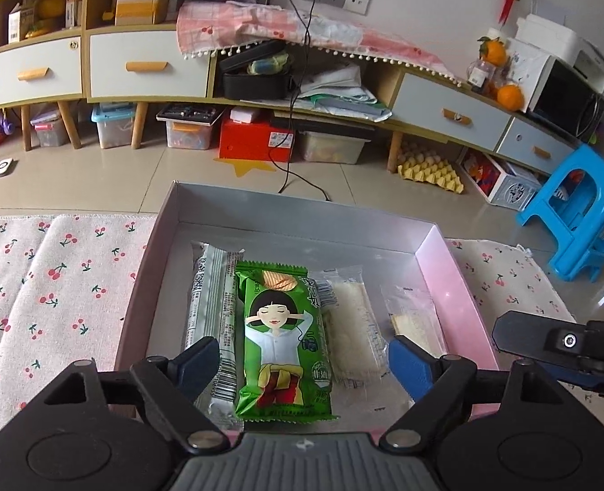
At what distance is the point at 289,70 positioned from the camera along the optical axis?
858mm

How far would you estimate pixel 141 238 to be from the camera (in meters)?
0.269

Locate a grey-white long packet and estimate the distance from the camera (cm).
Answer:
[212, 308], 20.0 cm

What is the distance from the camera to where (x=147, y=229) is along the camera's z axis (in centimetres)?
27.7

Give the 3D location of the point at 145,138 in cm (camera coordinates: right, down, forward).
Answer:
(-51.3, -35.7, 97.7)

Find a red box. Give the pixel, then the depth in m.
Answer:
(257,137), 0.961 m

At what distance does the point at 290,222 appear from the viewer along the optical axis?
0.981 feet

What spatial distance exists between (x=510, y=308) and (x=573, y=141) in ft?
4.158

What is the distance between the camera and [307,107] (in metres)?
0.897

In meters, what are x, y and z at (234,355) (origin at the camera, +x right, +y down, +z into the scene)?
(-0.039, 0.063, 0.183)

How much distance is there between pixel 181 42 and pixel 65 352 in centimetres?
82.4

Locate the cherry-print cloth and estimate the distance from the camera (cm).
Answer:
(37, 290), 20.4 cm

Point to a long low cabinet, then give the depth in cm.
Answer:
(149, 69), 75.5 cm

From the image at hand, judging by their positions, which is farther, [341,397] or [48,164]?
[48,164]

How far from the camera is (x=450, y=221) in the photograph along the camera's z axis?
3.394ft

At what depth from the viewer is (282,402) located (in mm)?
164

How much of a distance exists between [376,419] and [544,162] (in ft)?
4.682

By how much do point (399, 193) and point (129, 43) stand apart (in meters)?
0.946

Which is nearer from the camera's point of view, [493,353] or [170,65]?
[493,353]

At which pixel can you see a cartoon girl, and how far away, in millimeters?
(284, 340), 178 millimeters

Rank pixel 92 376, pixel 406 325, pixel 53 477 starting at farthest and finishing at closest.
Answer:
pixel 406 325, pixel 92 376, pixel 53 477

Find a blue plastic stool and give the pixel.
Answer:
(581, 213)

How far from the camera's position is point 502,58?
0.910 metres
